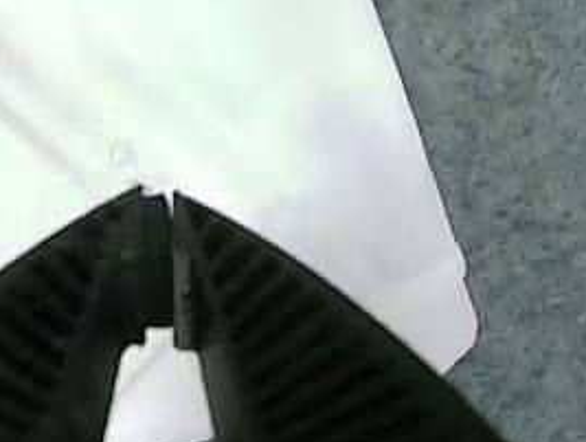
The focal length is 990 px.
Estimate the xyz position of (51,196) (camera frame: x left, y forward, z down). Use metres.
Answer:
(0.060, 0.244, -0.006)

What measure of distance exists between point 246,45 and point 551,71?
0.286 ft

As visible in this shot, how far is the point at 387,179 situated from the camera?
271mm

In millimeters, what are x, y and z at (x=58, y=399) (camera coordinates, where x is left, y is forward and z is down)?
(22, 97, 17)

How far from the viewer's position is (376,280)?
28.2cm

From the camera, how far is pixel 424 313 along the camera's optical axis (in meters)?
0.291

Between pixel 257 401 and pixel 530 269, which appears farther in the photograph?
pixel 530 269

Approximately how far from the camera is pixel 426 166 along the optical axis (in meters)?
0.273

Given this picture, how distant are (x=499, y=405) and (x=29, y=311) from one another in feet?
0.749

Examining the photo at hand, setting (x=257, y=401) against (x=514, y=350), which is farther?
(x=514, y=350)

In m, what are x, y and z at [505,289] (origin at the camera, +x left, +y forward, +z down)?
(-0.061, 0.298, 0.019)

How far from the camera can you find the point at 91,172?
0.245 m

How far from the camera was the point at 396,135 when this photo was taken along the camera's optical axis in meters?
0.267

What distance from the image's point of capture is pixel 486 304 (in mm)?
298

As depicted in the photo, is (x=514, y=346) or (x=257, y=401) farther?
(x=514, y=346)

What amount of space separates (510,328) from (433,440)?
215 mm

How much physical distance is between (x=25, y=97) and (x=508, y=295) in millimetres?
150

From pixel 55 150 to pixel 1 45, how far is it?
0.096 ft

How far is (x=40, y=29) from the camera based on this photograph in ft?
0.748

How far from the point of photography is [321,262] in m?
0.274

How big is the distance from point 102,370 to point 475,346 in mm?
204
